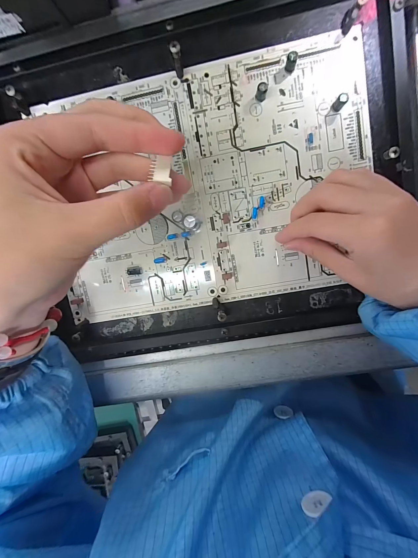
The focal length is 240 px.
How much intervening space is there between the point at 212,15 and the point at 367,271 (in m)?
0.227

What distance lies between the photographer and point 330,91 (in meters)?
0.196

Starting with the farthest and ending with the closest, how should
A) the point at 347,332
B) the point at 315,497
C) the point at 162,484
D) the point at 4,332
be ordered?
1. the point at 347,332
2. the point at 162,484
3. the point at 315,497
4. the point at 4,332

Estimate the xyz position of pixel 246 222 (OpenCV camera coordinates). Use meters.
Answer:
(0.033, -0.049, 0.214)

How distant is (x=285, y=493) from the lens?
6.60 inches

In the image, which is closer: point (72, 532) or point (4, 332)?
point (4, 332)

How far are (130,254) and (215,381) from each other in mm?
141

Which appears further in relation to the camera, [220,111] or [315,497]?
[220,111]

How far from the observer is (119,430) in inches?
16.77

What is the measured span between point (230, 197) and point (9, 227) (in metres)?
0.159

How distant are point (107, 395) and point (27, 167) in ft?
0.683

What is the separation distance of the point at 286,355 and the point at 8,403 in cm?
20.2

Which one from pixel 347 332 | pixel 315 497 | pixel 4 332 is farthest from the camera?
pixel 347 332

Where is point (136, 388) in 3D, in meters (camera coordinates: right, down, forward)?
(-0.070, 0.104, 0.234)

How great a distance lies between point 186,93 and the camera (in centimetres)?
20.4

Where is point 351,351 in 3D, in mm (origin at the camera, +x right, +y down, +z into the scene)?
(125, 63, 214)

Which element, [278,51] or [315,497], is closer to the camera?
[315,497]

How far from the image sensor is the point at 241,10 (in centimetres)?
19.1

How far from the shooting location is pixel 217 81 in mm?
201

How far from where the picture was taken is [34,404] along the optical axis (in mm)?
155

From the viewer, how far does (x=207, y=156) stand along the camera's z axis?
0.687 ft

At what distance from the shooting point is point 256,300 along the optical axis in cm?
22.3

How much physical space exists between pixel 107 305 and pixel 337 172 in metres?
0.223
